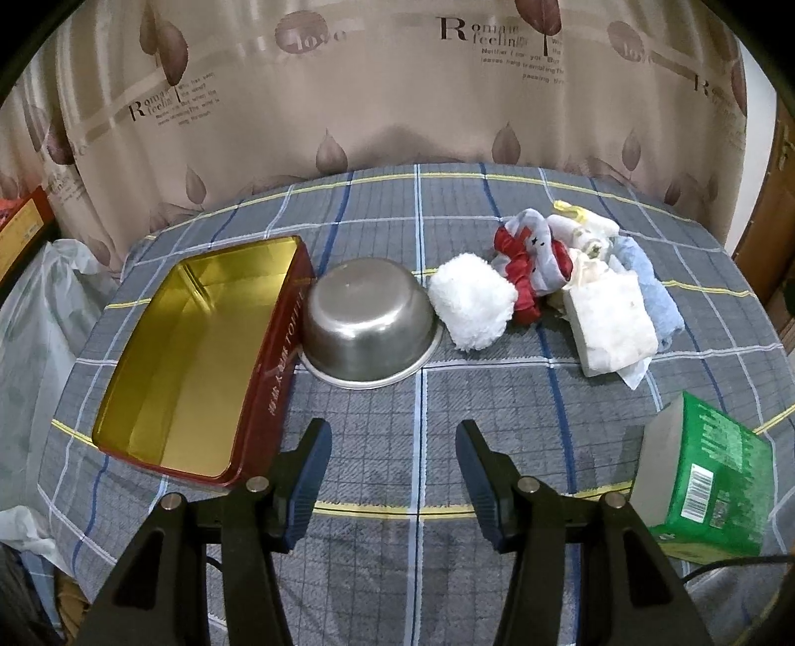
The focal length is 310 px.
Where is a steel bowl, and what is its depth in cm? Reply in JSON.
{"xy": [370, 321], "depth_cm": 21.6}
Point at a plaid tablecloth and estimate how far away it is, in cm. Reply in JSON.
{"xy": [388, 398], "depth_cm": 22.0}
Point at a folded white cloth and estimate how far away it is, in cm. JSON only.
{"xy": [610, 318], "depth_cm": 18.8}
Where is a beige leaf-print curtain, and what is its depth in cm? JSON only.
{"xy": [398, 100], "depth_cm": 34.5}
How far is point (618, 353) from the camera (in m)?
0.185
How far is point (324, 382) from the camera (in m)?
0.234
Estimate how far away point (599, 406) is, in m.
0.192
